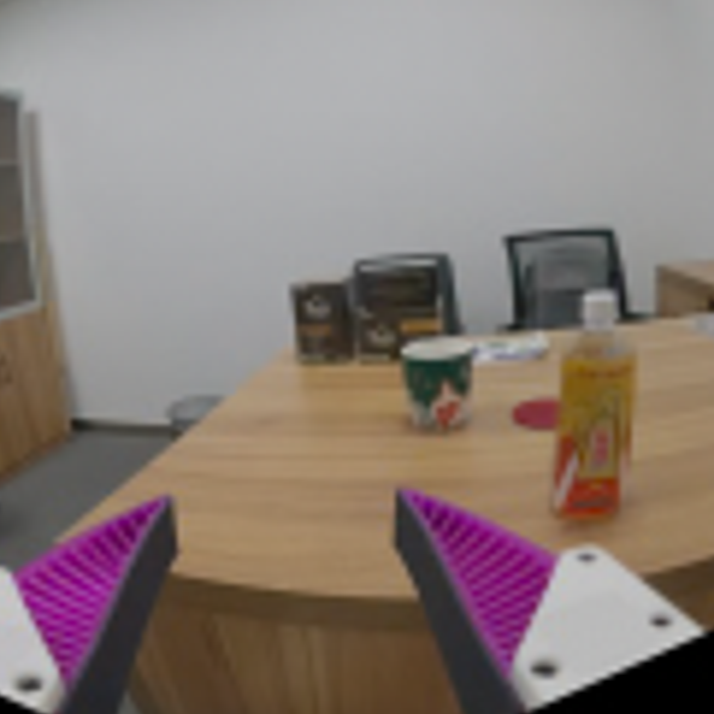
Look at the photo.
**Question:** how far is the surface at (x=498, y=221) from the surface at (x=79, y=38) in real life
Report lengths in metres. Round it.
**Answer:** ~2.2 m

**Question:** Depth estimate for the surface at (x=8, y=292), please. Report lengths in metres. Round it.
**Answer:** ~2.0 m

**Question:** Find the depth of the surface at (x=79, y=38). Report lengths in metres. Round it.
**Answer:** ~1.9 m

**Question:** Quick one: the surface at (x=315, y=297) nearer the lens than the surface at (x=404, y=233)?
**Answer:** yes

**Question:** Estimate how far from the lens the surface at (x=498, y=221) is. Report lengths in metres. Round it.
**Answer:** ~2.0 m

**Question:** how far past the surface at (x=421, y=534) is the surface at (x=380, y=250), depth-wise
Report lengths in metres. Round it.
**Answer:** ~1.9 m

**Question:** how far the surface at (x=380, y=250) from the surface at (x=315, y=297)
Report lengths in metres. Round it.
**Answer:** ~1.2 m

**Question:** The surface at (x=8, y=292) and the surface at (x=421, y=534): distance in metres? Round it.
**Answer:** ~2.4 m

